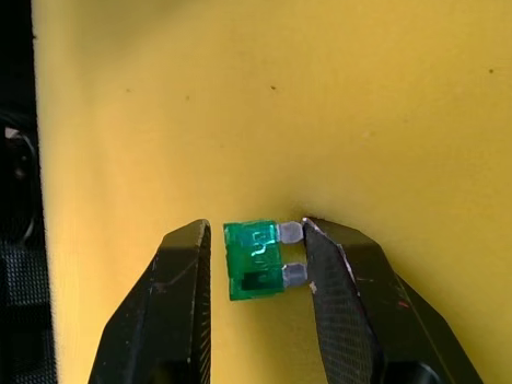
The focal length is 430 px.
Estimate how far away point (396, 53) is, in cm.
7.9
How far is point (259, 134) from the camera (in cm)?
10.2
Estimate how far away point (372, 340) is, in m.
0.06
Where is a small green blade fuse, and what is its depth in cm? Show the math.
Location: (257, 270)
Opposite edges: (261, 220), (269, 295)
Apparent size = sqrt((269 - 261)^2 + (295 - 220)^2) = 75 px
Actual size ≈ 1.7 cm
Depth = focal length * actual size / apparent size = 430 * 1.7 / 75 = 9.7 cm
